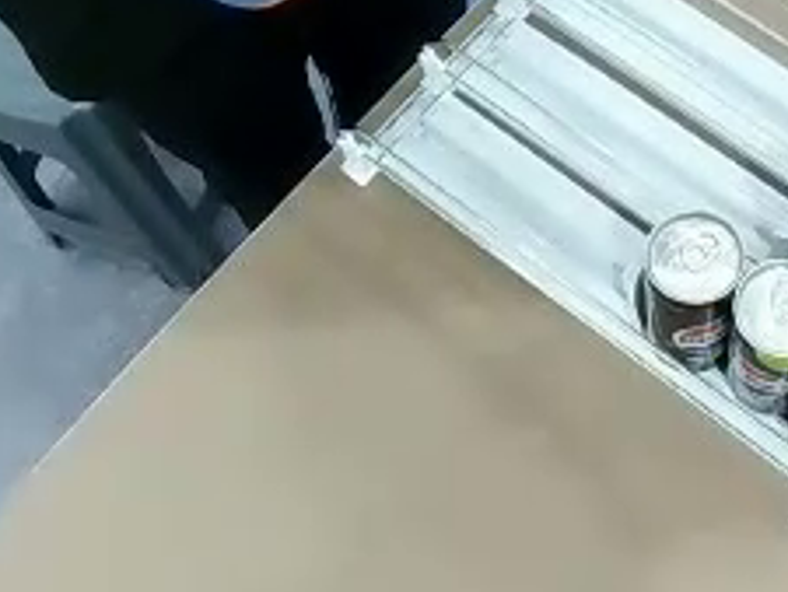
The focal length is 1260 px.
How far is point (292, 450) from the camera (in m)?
0.74
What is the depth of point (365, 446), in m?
0.74
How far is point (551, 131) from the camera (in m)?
0.79
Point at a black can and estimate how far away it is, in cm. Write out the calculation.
Location: (691, 274)
Edge pixels: (641, 281), (731, 297)
Apparent span = √((731 − 641)² + (297 − 281)²) = 91 px
Physical span ≈ 4.5 cm
Distance = focal length × physical span / apparent span = 1260 × 4.5 / 91 = 62.3 cm
